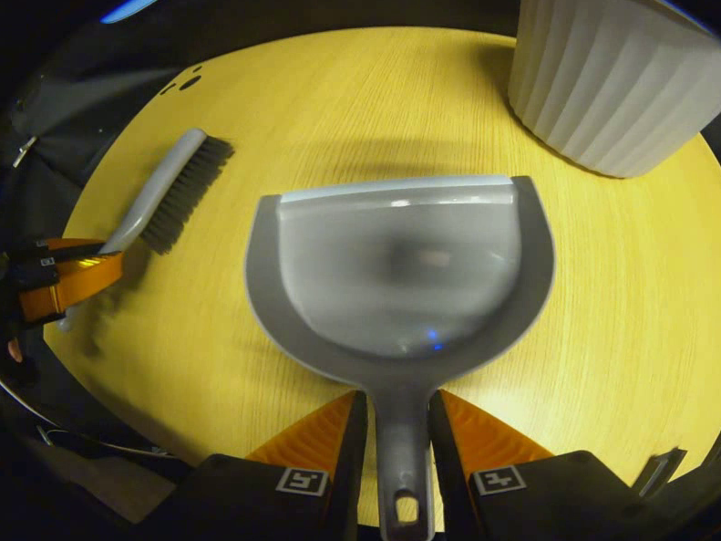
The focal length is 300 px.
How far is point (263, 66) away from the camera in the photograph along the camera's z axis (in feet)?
1.077

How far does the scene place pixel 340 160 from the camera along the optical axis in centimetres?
23.7

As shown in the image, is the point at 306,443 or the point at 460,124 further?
the point at 460,124

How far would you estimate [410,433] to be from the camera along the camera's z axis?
0.114 m

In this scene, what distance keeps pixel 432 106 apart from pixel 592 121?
0.157 m

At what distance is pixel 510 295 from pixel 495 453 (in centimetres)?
11.0

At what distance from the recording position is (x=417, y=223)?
182 millimetres

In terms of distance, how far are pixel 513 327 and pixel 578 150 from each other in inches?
7.09

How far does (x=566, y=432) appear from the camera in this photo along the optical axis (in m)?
0.138

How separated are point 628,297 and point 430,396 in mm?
179

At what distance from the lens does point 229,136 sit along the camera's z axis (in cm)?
28.2

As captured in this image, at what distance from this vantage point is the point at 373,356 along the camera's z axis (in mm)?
170

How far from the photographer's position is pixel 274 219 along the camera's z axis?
19.7cm

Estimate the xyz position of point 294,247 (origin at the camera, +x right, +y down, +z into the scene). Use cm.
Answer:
(-4.5, -1.8, 19.6)

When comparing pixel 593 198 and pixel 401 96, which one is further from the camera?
pixel 401 96

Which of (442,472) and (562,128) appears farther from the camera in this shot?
(562,128)

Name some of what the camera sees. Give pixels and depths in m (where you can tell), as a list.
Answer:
- broom (169, 192): 0.236 m
- white ribbed garbage bin (610, 73)
- dustpan (400, 274): 0.180 m

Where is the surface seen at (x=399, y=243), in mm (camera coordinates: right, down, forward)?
(25, -20, 183)
